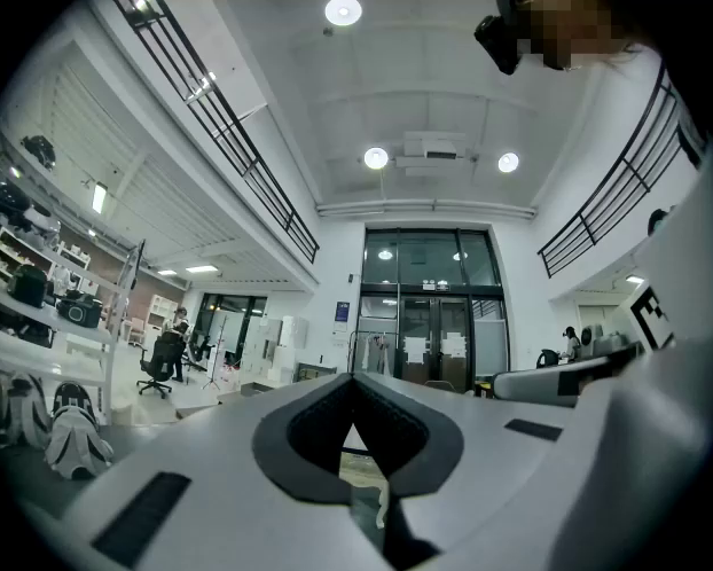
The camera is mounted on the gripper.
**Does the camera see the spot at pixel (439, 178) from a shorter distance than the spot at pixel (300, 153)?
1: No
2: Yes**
1

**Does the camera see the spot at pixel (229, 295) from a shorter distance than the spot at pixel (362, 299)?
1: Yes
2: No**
2

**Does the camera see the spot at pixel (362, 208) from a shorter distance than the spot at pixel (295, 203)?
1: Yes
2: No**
2

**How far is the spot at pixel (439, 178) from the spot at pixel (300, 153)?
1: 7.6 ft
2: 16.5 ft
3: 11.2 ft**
3

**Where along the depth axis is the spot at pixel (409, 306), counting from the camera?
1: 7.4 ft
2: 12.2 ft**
2

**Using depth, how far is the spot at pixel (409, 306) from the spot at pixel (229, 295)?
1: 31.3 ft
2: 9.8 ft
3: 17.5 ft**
3

